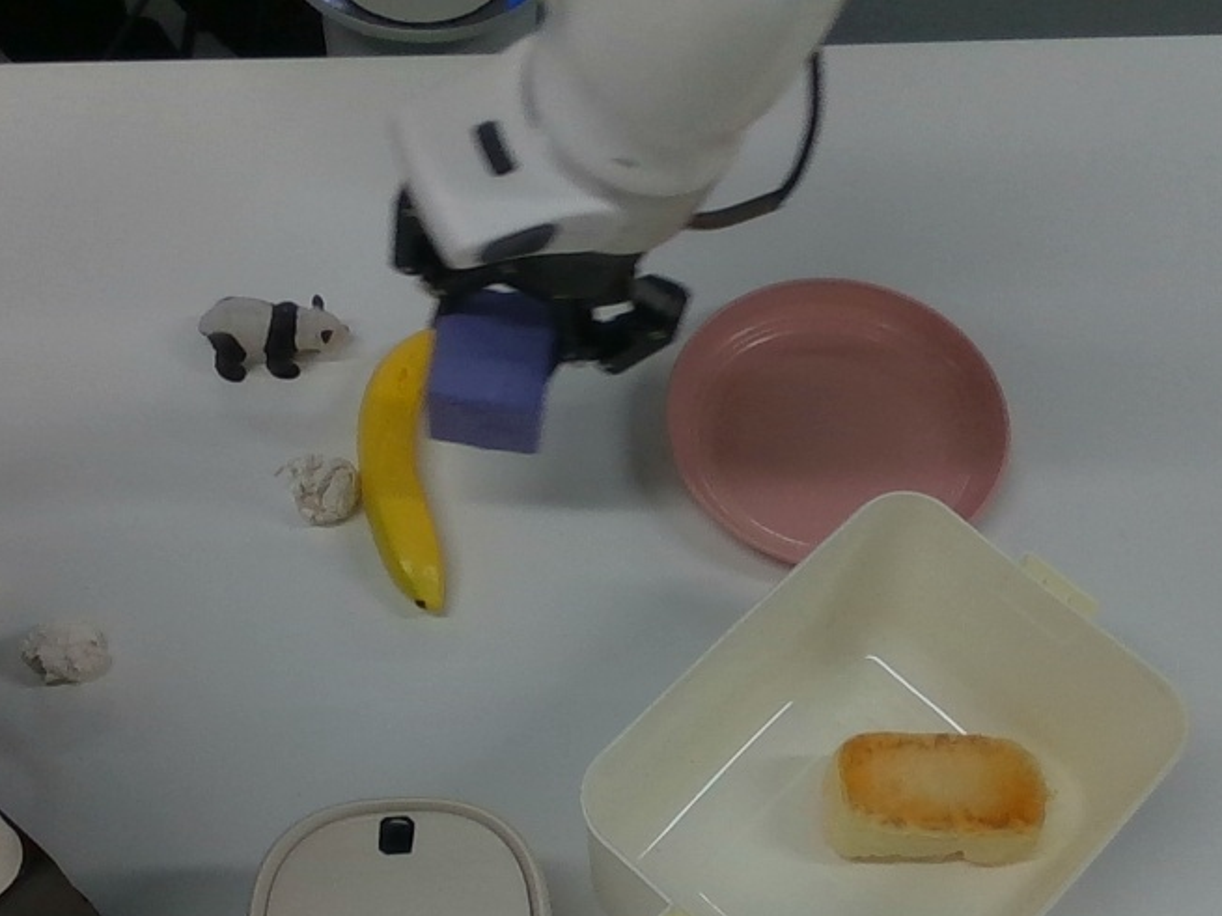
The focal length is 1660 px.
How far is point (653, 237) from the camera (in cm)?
66.3
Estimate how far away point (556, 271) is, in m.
0.697
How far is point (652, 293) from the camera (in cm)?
75.5
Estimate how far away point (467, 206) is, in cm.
62.1
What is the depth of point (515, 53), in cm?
62.9
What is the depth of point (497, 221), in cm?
62.1
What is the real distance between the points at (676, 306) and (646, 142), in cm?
16.5
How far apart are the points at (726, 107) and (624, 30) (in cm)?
4.5
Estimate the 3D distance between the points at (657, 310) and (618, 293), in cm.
2.2
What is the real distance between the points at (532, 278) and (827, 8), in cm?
20.3
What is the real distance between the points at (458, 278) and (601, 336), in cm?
7.7
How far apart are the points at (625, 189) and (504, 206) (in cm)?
4.6
